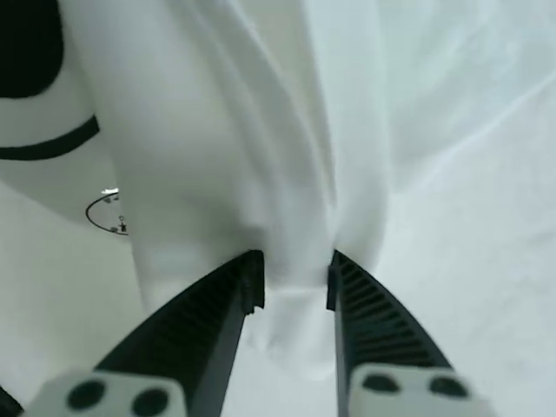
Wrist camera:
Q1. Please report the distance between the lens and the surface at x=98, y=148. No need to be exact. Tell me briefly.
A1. Looking through the camera, the surface at x=98, y=148 is about 13 cm away.

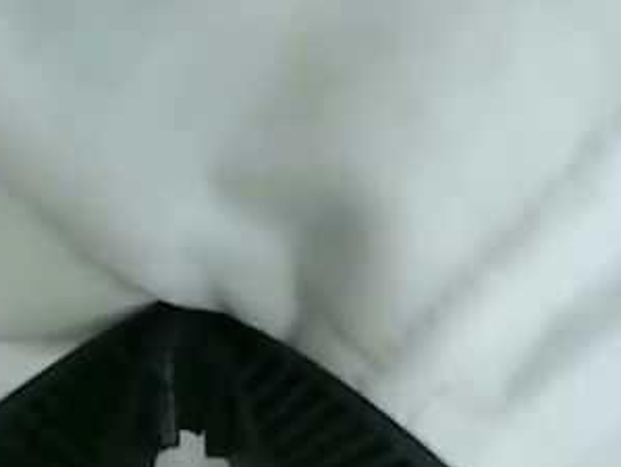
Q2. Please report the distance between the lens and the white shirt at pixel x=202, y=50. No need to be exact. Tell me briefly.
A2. Looking through the camera, the white shirt at pixel x=202, y=50 is about 11 cm away.

